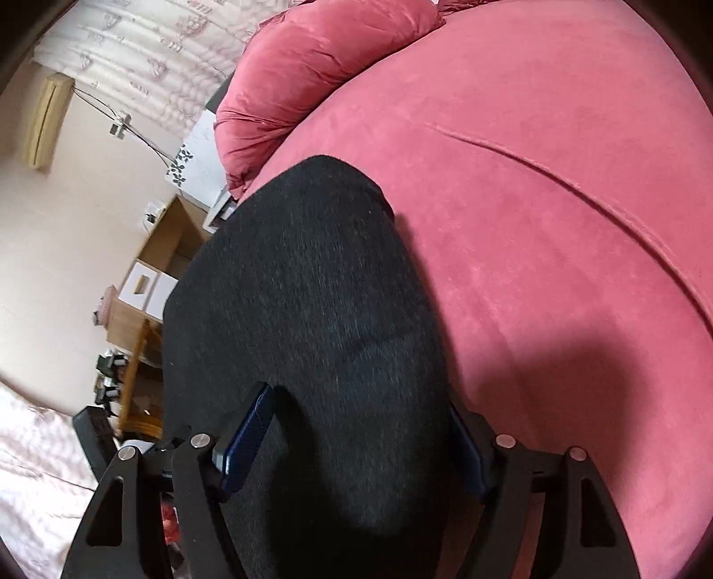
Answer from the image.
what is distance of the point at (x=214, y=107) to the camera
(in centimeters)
109.4
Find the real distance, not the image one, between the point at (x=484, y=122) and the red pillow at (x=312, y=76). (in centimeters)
68.0
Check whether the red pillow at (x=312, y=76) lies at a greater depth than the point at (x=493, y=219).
Yes.
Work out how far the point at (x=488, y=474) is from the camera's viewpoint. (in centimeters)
5.8
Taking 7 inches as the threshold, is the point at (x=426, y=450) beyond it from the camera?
No.
